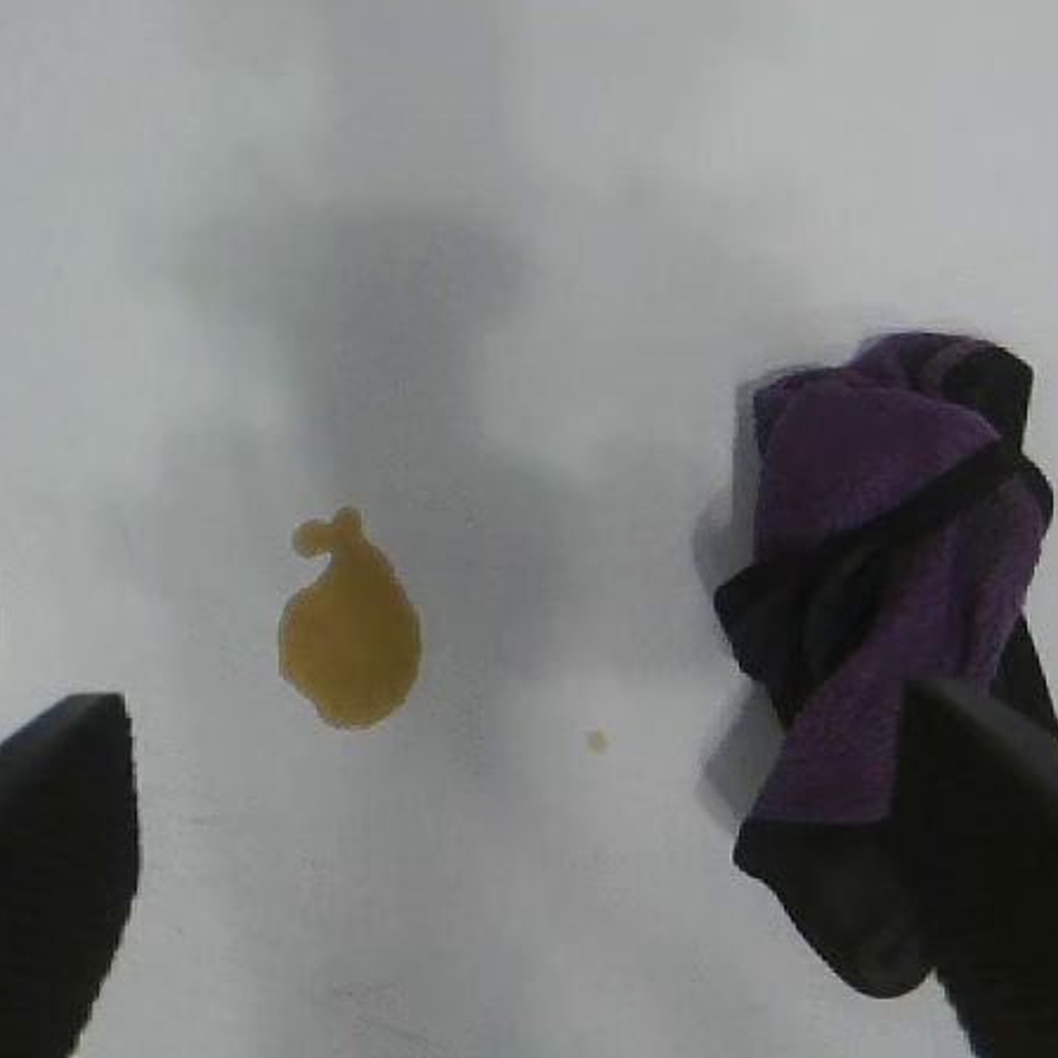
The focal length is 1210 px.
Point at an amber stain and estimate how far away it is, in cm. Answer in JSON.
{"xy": [350, 631], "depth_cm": 32.7}
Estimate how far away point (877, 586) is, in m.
0.252
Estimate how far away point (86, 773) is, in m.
0.108
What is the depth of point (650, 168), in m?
0.309
